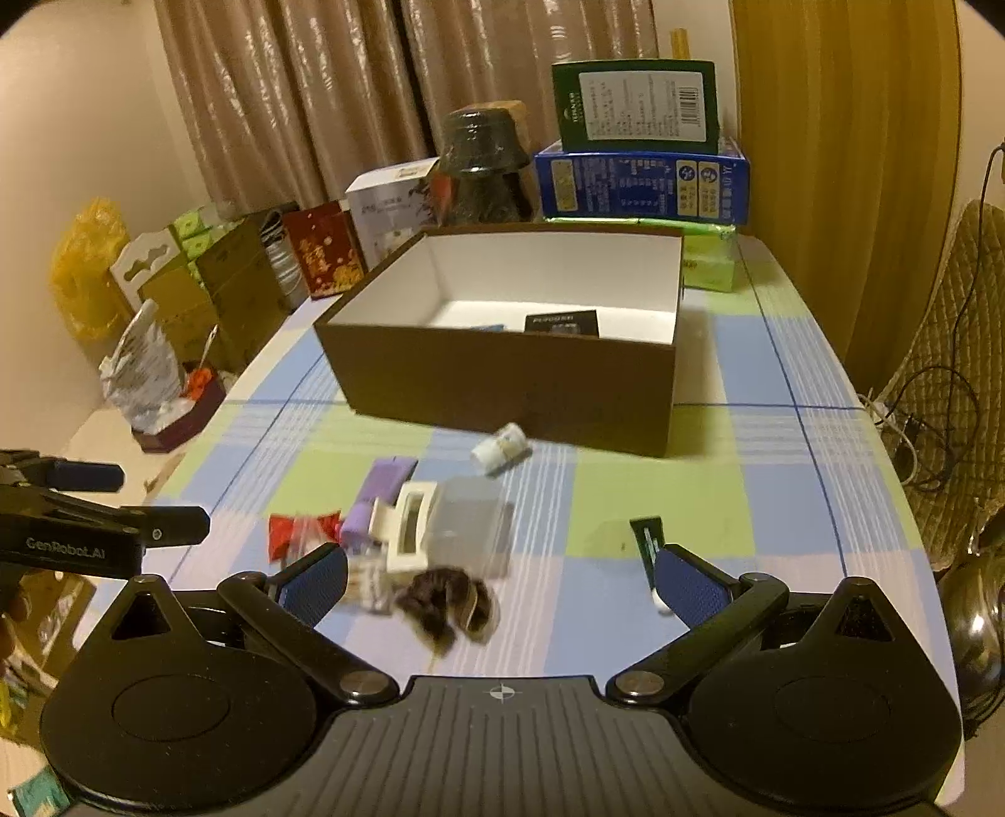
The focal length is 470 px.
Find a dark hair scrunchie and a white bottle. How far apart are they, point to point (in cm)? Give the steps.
Dark hair scrunchie: pixel (450, 607), depth: about 29.0 cm
White bottle: pixel (501, 447), depth: about 40.2 cm
Offset across the image: about 10.7 cm
Depth offset = 40.2 - 29.0 = 11.2 cm
Total distance = sqrt(offset across the image^2 + depth offset^2) = sqrt(10.7^2 + 11.2^2) = 15.5 cm
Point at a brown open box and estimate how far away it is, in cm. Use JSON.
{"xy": [503, 378], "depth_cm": 38.8}
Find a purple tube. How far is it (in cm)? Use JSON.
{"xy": [374, 491], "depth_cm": 38.7}
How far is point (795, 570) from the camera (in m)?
0.285
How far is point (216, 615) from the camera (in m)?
0.073
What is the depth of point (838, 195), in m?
0.595
